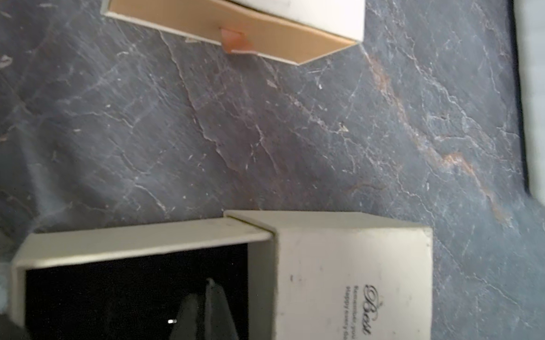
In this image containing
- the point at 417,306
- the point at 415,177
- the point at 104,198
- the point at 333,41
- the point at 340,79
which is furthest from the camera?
the point at 415,177

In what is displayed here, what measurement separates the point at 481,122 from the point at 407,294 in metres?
0.157

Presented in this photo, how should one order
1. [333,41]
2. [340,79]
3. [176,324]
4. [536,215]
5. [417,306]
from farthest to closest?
1. [536,215]
2. [340,79]
3. [417,306]
4. [333,41]
5. [176,324]

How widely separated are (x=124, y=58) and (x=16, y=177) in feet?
0.174

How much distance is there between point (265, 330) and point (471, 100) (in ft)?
0.687

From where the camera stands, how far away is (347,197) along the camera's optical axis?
175 millimetres

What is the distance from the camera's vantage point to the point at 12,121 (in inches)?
3.29

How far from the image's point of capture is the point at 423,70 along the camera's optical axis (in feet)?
0.694

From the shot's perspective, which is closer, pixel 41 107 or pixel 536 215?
pixel 41 107

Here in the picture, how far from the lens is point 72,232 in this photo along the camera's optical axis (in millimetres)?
94

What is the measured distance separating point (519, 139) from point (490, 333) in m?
0.130

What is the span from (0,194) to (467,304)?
0.870 ft

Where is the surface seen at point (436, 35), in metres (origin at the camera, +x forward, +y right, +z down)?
(0.218, 0.098, -0.079)

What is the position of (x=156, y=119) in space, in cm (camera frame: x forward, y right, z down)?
(11.3, -4.5, -1.8)

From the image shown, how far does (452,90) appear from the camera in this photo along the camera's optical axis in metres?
0.229

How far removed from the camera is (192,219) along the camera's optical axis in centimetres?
12.3

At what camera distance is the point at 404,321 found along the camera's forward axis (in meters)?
0.140

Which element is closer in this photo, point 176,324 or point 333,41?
point 176,324

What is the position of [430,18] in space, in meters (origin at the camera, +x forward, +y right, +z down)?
(0.215, 0.094, -0.089)

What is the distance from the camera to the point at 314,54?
0.452 feet

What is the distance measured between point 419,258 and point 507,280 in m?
0.164

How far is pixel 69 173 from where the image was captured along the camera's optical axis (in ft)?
0.310

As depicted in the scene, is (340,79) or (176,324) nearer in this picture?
(176,324)
